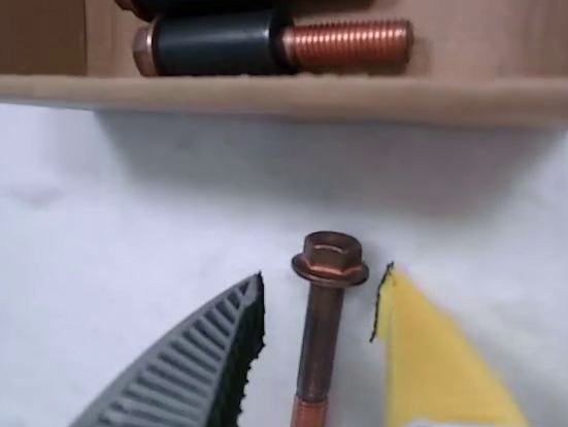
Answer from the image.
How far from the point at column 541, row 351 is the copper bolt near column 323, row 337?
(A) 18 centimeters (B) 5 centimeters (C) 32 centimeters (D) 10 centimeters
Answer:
(B)
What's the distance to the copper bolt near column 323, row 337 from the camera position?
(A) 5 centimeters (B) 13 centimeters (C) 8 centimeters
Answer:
(B)
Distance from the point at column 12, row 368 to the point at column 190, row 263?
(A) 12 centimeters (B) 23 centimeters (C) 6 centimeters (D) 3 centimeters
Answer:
(A)
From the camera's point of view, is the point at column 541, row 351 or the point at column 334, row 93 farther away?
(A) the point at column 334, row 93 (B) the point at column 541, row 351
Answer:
(B)
